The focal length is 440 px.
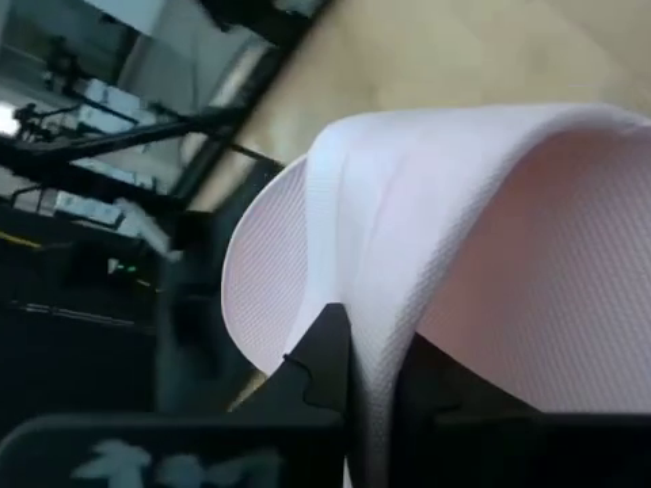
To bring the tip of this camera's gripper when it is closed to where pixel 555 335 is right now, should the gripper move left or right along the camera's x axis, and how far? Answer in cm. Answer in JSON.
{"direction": "right", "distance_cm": 5.6}

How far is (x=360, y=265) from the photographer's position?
0.09 metres

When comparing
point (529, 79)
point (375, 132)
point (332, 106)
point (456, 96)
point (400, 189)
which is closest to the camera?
point (400, 189)

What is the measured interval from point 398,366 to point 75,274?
87.5cm

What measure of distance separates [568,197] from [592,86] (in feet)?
0.68

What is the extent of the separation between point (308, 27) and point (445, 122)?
1.841 ft

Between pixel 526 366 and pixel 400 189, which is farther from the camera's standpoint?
pixel 526 366

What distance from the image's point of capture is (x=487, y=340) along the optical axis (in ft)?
0.41

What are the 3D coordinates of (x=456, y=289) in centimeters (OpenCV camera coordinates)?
(3.6, 1.2, 12.2)

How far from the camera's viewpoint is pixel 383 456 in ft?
0.24

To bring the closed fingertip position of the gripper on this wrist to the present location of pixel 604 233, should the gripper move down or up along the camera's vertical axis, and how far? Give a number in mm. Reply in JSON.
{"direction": "up", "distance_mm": 22}

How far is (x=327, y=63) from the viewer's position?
1.809 feet

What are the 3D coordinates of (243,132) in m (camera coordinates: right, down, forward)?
(-0.134, -0.182, 0.707)

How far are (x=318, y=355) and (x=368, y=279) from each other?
2.0 centimetres

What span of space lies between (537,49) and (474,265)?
0.835 feet

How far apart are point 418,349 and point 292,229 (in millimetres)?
89

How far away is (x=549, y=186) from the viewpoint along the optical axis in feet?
0.35

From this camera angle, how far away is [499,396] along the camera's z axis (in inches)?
2.46

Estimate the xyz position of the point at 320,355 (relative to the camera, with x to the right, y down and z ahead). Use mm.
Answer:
(-1, 19, 74)

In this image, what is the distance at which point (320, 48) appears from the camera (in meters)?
0.58

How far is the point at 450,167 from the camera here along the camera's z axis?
78 mm

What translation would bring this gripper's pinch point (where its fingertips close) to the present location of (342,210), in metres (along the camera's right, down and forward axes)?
(-0.002, -0.028, 0.004)

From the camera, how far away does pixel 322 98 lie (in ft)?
1.75

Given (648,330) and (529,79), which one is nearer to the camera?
(648,330)

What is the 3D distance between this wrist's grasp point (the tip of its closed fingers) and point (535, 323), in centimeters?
5.2

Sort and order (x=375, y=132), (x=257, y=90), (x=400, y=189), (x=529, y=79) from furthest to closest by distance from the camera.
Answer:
(x=257, y=90), (x=529, y=79), (x=375, y=132), (x=400, y=189)
